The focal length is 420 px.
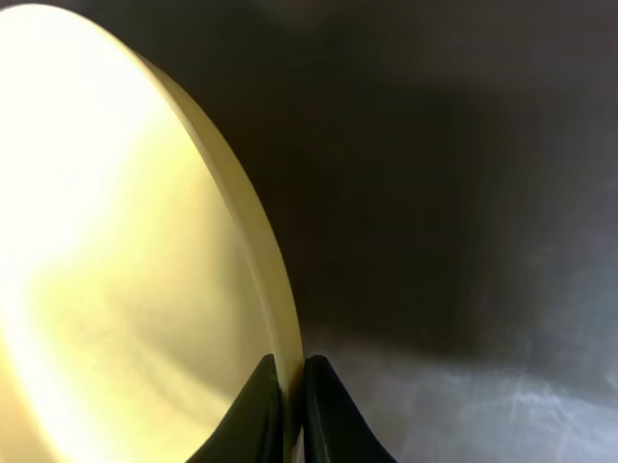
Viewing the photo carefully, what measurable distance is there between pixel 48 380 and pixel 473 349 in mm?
132

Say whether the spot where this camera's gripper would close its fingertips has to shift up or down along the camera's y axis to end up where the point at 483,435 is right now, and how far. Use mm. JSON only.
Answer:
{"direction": "down", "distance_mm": 23}

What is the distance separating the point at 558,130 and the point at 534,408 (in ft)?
0.232

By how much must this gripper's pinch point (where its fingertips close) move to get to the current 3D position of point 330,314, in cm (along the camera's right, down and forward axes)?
(1.2, -0.8, 3.8)

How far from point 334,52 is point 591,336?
0.328 ft

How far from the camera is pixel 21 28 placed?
4.01 inches

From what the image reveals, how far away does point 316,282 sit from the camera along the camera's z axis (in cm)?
13.4

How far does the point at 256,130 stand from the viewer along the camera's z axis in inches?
5.34

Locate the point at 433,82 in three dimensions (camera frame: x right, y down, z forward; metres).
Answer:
(0.032, -0.039, 0.111)

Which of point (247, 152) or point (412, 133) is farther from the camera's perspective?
point (247, 152)

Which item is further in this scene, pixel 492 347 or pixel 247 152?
pixel 247 152

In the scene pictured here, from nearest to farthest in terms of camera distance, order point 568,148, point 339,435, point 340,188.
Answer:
point 339,435 < point 568,148 < point 340,188

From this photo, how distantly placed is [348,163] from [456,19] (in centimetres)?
4.6

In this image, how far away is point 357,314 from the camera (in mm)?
129

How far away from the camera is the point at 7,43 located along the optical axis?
0.105 meters

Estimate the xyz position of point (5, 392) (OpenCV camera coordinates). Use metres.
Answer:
(-0.103, 0.055, 0.136)

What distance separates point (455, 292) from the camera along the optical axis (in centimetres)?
11.5

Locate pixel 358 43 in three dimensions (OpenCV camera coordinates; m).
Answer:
(0.014, -0.053, 0.118)

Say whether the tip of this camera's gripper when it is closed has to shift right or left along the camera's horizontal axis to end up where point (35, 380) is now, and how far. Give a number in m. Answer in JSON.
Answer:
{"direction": "left", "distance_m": 0.086}

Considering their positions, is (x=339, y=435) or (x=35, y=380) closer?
(x=339, y=435)

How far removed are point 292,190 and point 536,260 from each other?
0.070 metres

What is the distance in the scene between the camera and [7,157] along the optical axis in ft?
0.396

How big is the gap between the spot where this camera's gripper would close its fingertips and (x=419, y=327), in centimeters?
4.6

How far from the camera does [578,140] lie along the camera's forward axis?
99mm

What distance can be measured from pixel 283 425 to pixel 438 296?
0.060 m

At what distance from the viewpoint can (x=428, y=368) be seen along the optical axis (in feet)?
0.398

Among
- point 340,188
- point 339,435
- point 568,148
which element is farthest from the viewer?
point 340,188
